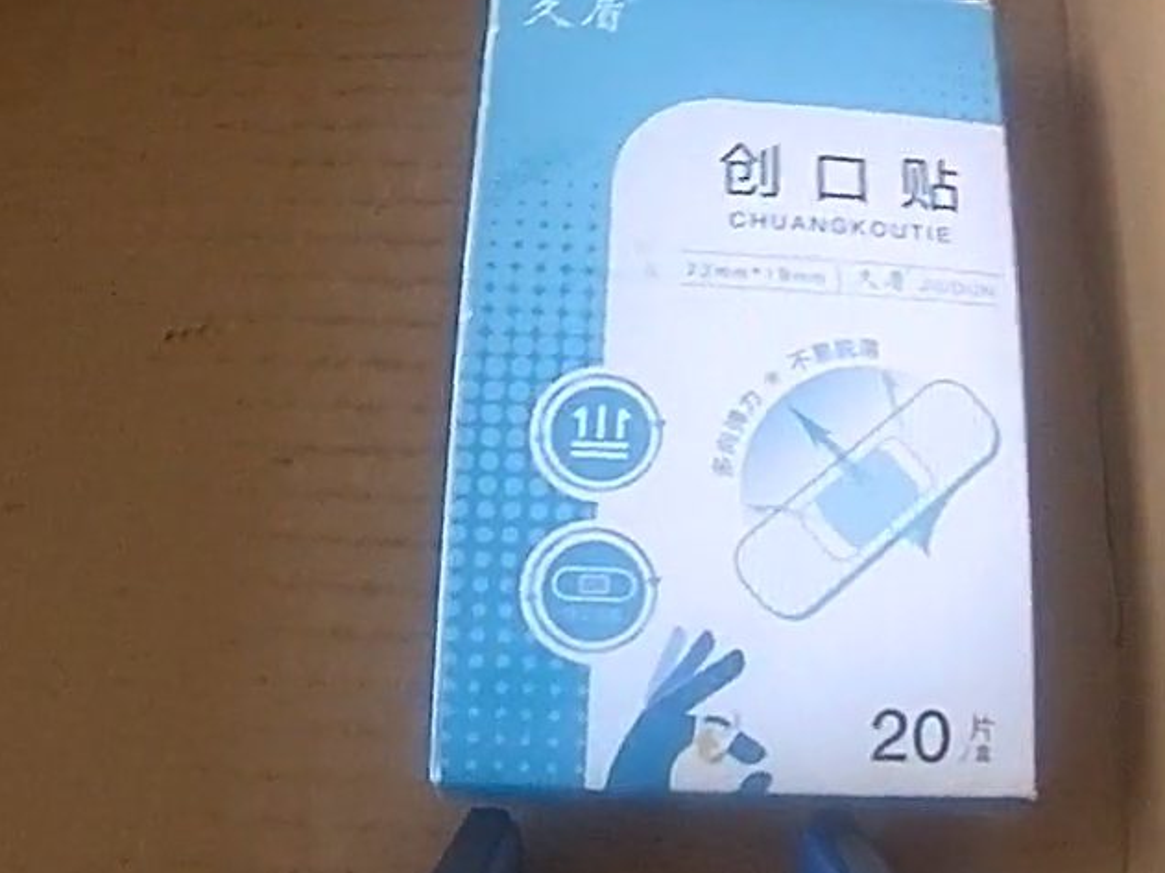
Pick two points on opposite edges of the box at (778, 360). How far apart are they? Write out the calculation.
Actual size ≈ 6.1 cm
Opposite edges: (457, 356), (1022, 364)
Apparent size = sqrt((1022 - 457)^2 + (364 - 356)^2) = 565 px
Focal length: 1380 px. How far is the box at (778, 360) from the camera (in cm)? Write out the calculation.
Depth = focal length * actual size / apparent size = 1380 * 6.1 / 565 = 14.9 cm
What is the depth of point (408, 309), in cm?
18.7
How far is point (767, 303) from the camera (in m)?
0.15
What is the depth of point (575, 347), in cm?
14.4
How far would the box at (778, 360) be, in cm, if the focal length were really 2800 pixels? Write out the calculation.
Depth = focal length * actual size / apparent size = 2800 * 6.1 / 565 = 30.2 cm
